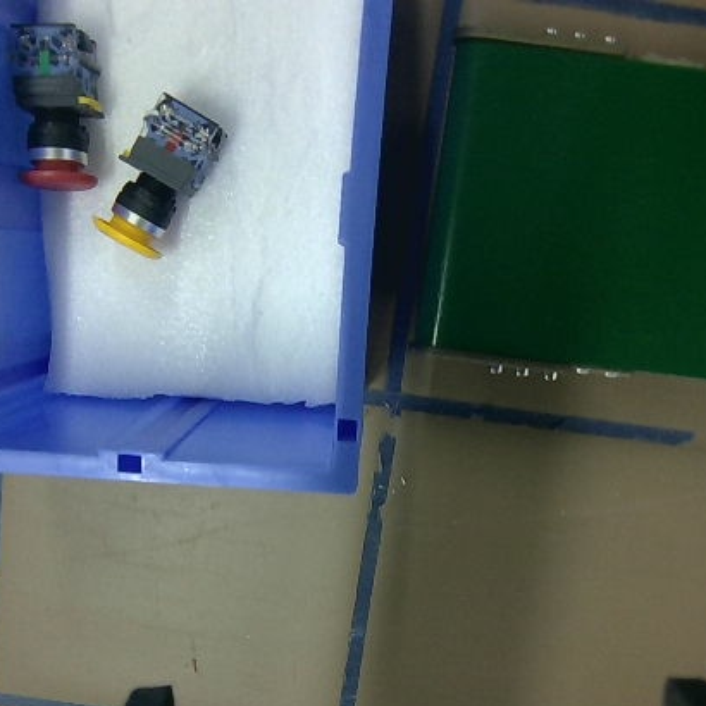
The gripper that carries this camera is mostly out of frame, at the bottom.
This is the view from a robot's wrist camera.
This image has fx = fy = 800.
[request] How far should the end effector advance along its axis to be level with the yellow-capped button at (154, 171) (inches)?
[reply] It's 10.3 in.
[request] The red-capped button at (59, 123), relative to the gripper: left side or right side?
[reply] I'm going with left.
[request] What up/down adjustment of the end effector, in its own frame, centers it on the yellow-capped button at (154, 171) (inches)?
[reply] It's 6.0 in up in the gripper's frame.
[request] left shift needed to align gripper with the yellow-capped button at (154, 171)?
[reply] Yes.
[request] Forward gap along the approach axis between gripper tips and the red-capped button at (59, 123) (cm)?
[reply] The red-capped button at (59, 123) is 26.5 cm ahead.
